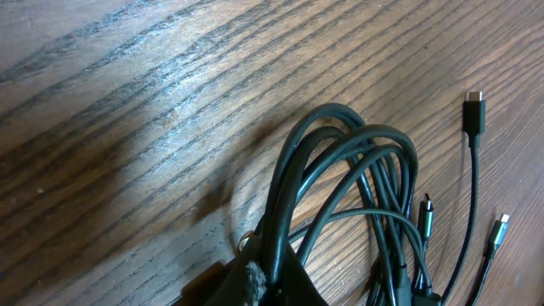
depth to the surface at (155, 60) - 3.7 in
the surface at (305, 120) vs the surface at (18, 254) nearer - the surface at (18, 254)
viewer distance to the surface at (489, 107) - 8.7 in
point-to-point distance the surface at (18, 254)–the surface at (305, 120) - 4.1 in
straight-line distance the surface at (155, 60) to the surface at (439, 146) - 7.3 in
sensor-to-surface at (450, 83) distance - 7.4 in
the surface at (439, 146) distance from lens - 7.5 in
